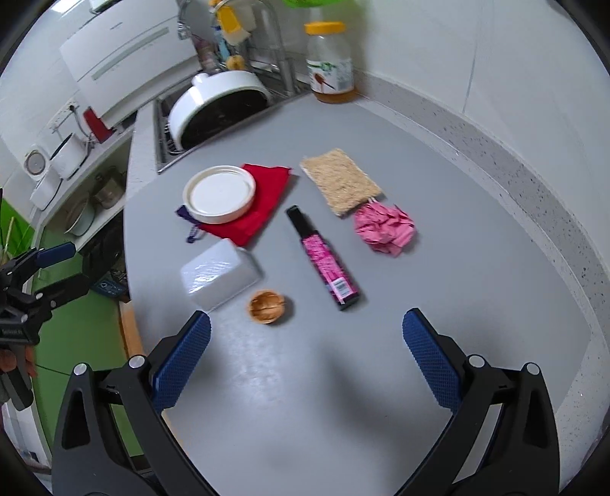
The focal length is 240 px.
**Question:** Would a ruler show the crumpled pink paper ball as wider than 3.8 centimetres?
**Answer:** yep

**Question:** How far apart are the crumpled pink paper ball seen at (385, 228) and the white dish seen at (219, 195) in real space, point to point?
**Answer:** 20.9 centimetres

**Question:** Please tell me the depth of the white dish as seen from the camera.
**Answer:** 28.9 centimetres

